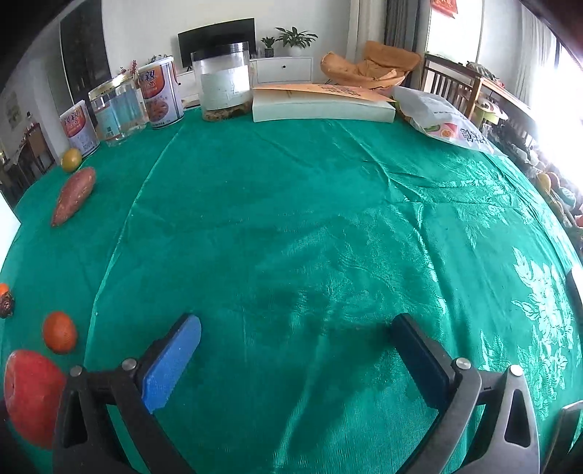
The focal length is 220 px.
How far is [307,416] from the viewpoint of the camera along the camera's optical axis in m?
0.076

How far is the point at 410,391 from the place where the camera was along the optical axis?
79 millimetres

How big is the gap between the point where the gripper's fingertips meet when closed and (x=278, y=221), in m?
0.056

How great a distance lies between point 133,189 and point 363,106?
28.1cm

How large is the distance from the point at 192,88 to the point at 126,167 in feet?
7.459

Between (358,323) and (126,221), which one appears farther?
(126,221)

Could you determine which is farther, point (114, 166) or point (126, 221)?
point (114, 166)

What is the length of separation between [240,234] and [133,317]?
3.30 inches

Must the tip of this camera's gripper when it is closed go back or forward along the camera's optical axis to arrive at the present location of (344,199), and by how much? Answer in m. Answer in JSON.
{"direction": "forward", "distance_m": 0.024}

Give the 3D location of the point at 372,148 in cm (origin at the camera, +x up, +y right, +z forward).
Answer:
(10.2, 7.9, 20.1)

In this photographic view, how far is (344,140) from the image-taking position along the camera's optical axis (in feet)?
0.682

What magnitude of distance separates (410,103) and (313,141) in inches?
7.05

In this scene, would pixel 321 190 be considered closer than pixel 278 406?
No

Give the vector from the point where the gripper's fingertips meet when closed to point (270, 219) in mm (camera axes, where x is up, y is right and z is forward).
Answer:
(55, -16, 12)

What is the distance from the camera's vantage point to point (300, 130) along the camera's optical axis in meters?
0.222

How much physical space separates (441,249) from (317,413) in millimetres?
123

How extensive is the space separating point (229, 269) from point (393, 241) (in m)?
0.100

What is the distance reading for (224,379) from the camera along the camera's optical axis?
0.280ft

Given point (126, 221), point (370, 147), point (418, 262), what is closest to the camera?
point (418, 262)

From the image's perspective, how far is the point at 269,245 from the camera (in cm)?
12.9

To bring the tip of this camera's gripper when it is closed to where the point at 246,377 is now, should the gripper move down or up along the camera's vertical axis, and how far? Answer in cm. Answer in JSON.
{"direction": "down", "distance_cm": 2.1}

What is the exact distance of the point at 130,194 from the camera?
165 mm

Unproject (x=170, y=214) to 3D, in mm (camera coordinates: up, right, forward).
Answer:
(25, -92, 146)

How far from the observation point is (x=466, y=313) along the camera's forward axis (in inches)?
3.93

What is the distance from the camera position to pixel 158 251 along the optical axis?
12.7 centimetres

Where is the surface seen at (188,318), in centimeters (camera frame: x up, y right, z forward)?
(-3.2, -4.9, 9.2)

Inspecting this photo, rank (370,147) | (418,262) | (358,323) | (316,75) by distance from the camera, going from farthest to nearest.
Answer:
(316,75)
(370,147)
(418,262)
(358,323)
